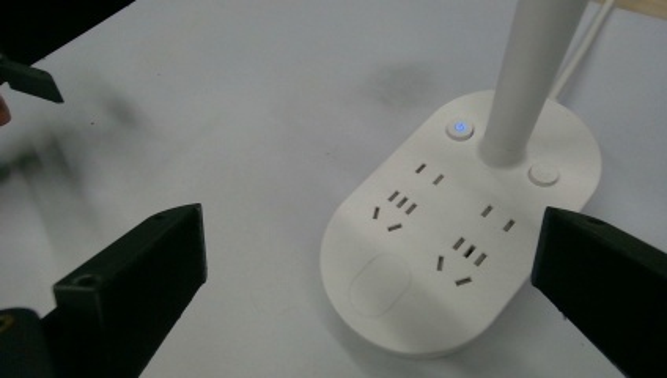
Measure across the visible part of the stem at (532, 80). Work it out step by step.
Physical size ~ 2.3 cm
Edge pixels: (502, 67), (551, 88)
Apparent size = sqrt((551 - 502)**2 + (88 - 67)**2) = 53 px
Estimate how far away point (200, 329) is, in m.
0.215
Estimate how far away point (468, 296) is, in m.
0.162
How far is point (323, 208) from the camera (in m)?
0.237
